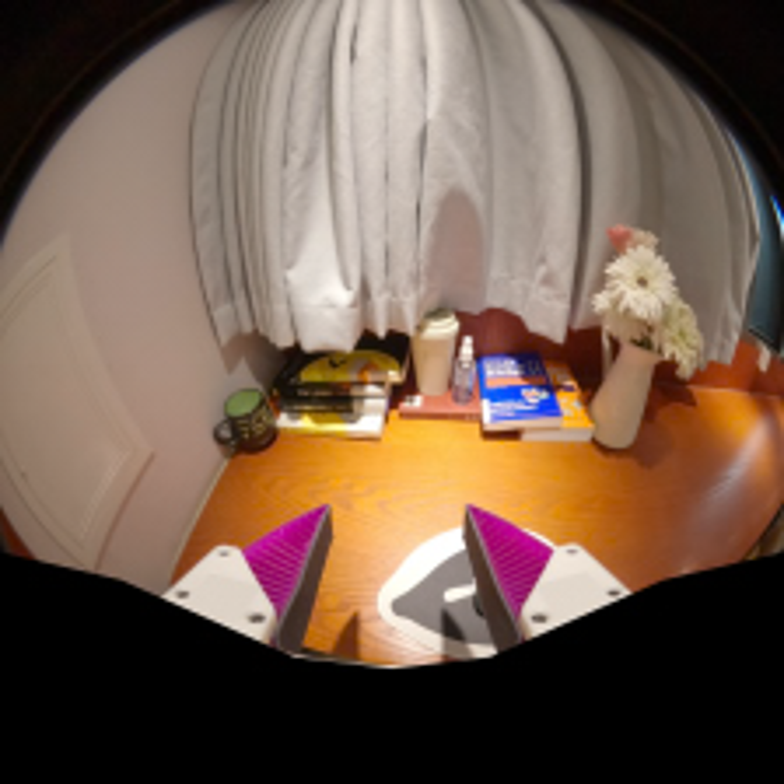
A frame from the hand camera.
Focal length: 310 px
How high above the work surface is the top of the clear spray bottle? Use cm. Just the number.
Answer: 15.2
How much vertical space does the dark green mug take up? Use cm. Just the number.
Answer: 10.1
